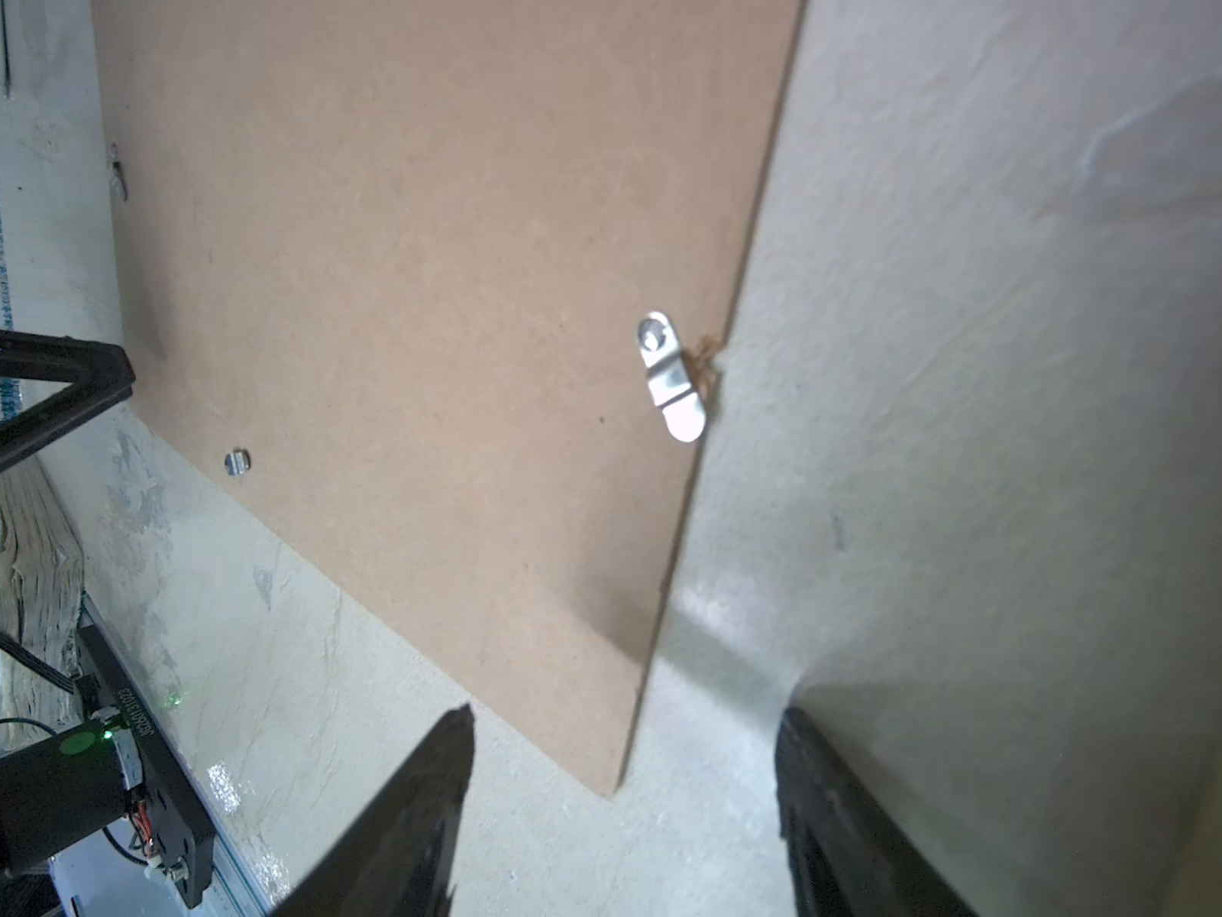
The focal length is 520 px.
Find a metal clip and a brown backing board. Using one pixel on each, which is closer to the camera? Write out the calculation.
Metal clip: pixel (674, 396), depth: about 9.9 cm
Brown backing board: pixel (430, 189), depth: about 12.4 cm
Comparison: 9.9 < 12.4
Closer: metal clip
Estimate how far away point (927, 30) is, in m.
0.070
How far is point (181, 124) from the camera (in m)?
0.189
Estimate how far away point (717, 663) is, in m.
0.103
